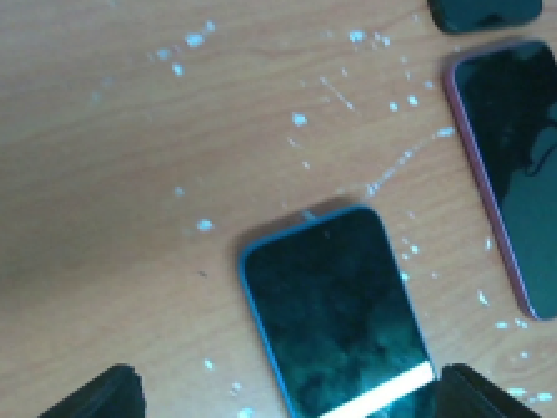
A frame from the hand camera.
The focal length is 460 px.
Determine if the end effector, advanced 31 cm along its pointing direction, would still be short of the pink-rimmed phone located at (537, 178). nope
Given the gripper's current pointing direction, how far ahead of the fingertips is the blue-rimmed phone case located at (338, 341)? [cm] 9.2 cm
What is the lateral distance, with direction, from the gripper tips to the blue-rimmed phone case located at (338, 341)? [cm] right: 2.2 cm
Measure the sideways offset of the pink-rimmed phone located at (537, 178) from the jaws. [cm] right: 13.5 cm
